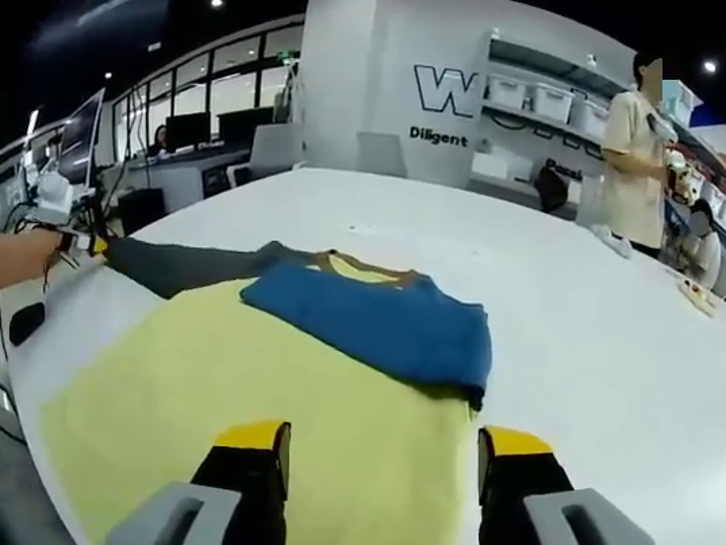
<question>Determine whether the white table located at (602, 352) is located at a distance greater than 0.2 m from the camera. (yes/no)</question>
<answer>Yes.</answer>
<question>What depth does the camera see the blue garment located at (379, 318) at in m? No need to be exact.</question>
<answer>Approx. 0.29 m.</answer>
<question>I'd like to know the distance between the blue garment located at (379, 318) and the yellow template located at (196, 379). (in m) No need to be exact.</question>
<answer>Approx. 0.19 m.</answer>
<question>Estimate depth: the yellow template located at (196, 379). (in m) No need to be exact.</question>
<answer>Approx. 0.20 m.</answer>
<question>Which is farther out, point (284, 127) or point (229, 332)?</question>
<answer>Point (284, 127).</answer>
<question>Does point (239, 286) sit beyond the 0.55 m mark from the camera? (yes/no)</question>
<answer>No.</answer>
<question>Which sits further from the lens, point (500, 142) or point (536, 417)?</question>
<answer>Point (500, 142).</answer>
